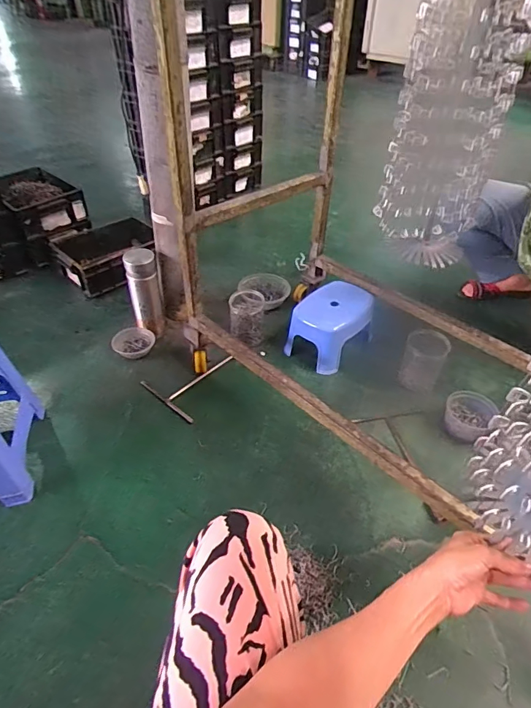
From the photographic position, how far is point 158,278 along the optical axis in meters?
1.292

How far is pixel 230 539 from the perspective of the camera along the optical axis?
0.457 meters

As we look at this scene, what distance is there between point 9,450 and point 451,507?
0.854 meters

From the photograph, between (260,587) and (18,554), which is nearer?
(260,587)

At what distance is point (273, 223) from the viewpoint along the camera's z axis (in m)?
1.918

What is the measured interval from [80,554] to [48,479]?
194 mm

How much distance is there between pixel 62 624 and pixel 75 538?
14.2 cm

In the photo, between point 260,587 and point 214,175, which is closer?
point 260,587

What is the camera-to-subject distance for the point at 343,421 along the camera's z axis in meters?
0.882

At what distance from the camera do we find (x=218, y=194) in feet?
7.199

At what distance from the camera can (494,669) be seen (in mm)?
705

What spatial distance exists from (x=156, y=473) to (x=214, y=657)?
0.570m

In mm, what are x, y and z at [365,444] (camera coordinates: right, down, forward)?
(192, 173, 842)

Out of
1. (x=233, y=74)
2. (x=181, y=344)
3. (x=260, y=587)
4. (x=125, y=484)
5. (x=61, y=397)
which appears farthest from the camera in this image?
(x=233, y=74)

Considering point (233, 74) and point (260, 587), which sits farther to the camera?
point (233, 74)

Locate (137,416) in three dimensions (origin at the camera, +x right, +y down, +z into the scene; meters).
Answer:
(-0.312, 0.153, 1.073)

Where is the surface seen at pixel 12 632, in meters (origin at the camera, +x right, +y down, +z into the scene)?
(-0.414, 0.456, 0.721)

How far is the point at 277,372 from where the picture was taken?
0.982m

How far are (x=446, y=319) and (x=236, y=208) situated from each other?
610 mm

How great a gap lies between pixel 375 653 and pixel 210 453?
63.7cm

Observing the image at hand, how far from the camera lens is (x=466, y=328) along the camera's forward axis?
3.672 ft

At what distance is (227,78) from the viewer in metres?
1.932

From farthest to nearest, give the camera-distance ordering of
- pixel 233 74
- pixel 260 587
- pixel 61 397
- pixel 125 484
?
1. pixel 233 74
2. pixel 61 397
3. pixel 125 484
4. pixel 260 587
